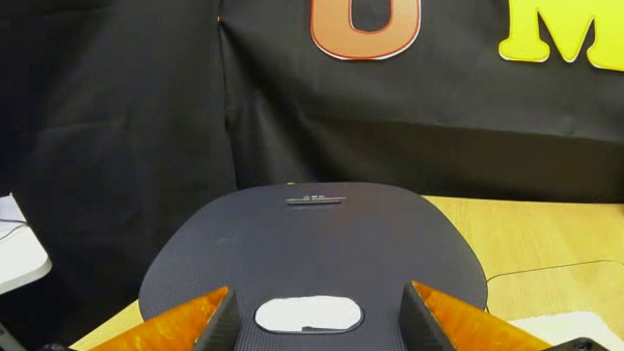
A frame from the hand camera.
How far is the point at x=215, y=62 located from the point at x=362, y=62?
A: 1178 mm
B: 709 mm
C: 427 mm
D: 1958 mm
=> C
How far does the camera sit from the point at x=236, y=2?
A: 775 mm
B: 514 mm
C: 1169 mm
D: 341 mm
=> A
Camera-wise, the point at x=215, y=62 or the point at x=504, y=92, which is closer?
A: the point at x=504, y=92
B: the point at x=215, y=62
=> A
